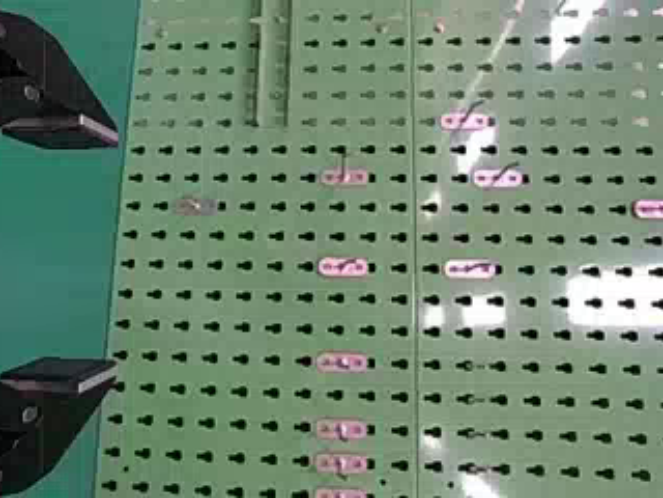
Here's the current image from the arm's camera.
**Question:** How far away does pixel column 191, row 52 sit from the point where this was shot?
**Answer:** The camera is 79.3 cm from pixel column 191, row 52.

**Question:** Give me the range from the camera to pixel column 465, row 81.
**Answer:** 76.5 cm or so.

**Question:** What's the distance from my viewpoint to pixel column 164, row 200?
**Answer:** Pixel column 164, row 200 sits about 74.0 cm away.

